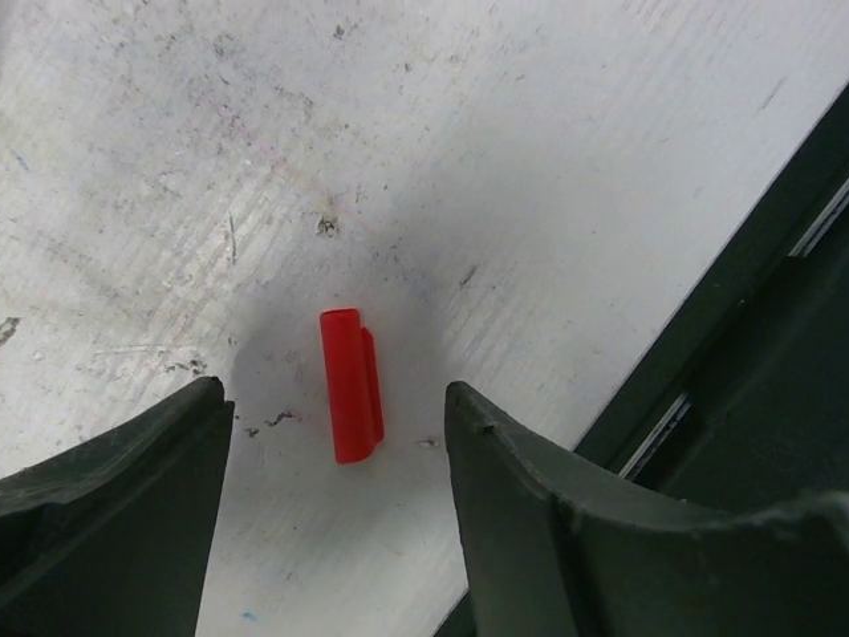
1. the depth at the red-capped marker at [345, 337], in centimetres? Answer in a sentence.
The red-capped marker at [345, 337] lies at roughly 15.8 centimetres from the camera.
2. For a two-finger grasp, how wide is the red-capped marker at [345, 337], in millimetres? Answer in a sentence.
The breadth of the red-capped marker at [345, 337] is about 14 millimetres.
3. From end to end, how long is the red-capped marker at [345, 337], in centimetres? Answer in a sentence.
Physically, the red-capped marker at [345, 337] is about 4.3 centimetres in length.
